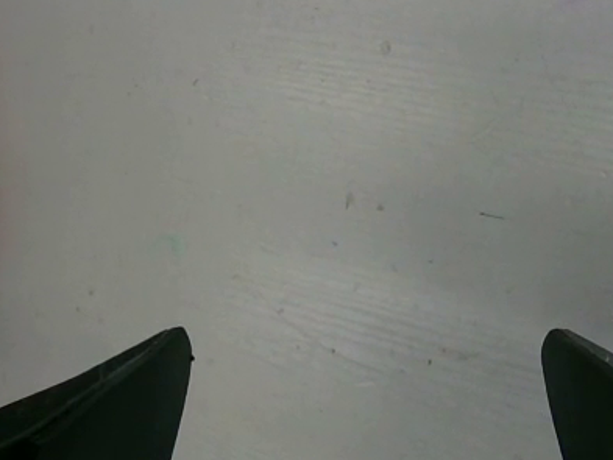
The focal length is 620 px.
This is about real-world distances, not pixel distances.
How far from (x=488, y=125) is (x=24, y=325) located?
0.990 ft

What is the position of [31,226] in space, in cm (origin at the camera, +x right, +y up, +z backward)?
(-16.0, 0.1, -37.7)

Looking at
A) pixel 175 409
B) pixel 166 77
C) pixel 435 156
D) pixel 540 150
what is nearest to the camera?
pixel 175 409

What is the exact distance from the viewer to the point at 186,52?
310 mm

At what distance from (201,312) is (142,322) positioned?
0.04 m

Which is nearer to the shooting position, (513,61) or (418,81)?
(513,61)

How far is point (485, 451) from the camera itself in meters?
0.24

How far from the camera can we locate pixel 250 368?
299 millimetres

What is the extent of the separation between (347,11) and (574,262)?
140 millimetres

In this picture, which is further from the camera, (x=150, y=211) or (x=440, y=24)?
(x=150, y=211)

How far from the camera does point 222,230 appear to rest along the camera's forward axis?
30.4 cm

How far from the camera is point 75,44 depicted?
0.35 m

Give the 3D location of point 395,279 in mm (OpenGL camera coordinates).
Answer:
(38, -21, -258)

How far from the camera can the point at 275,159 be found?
286 millimetres

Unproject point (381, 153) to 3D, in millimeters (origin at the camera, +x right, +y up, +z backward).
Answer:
(32, 32, -259)

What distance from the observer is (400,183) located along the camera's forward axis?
10.03 inches

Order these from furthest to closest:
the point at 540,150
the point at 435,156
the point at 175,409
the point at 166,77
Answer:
the point at 166,77
the point at 435,156
the point at 540,150
the point at 175,409

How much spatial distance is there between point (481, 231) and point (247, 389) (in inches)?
5.51

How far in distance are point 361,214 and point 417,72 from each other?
63mm

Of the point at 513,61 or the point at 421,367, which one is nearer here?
the point at 513,61

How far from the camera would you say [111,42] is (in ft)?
1.10

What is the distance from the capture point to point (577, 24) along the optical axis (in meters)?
0.22

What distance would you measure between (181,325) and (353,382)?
0.10m
